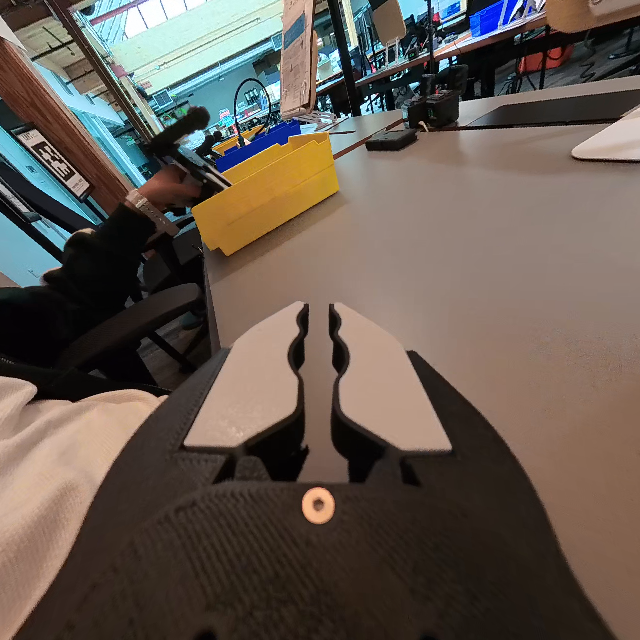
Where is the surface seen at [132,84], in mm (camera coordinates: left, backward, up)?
(3483, -4987, 4368)

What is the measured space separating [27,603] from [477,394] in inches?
11.23

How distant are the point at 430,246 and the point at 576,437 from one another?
0.223 meters

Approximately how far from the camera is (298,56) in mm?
1041

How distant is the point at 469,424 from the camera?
71mm

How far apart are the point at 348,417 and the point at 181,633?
4.7 cm

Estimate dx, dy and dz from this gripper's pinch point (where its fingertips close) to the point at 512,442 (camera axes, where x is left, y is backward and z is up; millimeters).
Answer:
(-108, -6, -76)

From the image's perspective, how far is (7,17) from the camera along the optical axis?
3627 mm

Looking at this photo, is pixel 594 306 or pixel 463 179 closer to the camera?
pixel 594 306

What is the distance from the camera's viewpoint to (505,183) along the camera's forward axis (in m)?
0.345

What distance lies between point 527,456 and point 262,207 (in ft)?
1.624

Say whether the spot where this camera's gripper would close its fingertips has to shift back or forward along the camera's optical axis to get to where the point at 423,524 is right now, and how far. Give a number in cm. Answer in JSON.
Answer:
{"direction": "back", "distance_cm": 9.7}

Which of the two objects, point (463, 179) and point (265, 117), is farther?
point (265, 117)

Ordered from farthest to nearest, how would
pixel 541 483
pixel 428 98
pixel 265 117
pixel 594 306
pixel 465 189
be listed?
pixel 265 117, pixel 428 98, pixel 465 189, pixel 594 306, pixel 541 483

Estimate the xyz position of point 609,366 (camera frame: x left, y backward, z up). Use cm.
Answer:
(-17.3, -16.0, -2.8)

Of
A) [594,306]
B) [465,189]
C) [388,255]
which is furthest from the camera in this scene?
[465,189]

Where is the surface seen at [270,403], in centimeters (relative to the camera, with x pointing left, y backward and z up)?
(1.4, -7.5, -2.3)

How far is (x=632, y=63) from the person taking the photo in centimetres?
196.9

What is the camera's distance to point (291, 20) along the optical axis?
1048 mm

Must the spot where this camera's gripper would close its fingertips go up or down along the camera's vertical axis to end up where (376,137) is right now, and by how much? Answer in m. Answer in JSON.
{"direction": "up", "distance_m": 0.441}

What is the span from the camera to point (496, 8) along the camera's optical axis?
153.0 centimetres

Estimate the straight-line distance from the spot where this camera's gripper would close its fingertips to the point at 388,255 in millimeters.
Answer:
212

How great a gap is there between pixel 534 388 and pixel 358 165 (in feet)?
2.038

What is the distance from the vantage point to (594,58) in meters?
2.726

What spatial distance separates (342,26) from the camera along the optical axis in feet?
4.146

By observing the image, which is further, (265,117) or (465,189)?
(265,117)

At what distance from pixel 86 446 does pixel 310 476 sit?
7.28 inches
